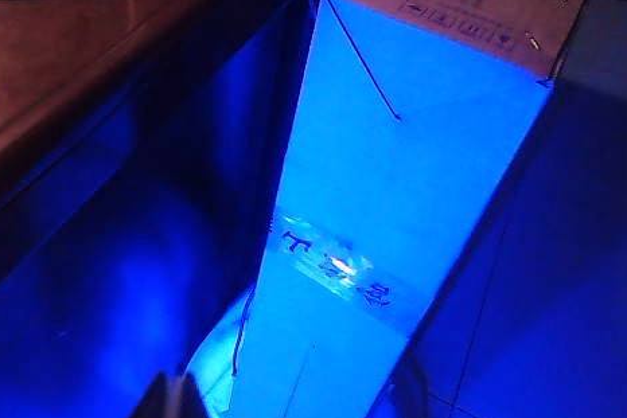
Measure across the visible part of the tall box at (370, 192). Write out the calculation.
Physical size ≈ 11.4 cm
Opposite edges: (286, 160), (471, 232)
Size in pixels = √((471 − 286)² + (232 − 160)²) = 199 px
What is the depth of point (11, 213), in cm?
25.7
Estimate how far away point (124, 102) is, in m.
0.30
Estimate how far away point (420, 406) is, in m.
1.02
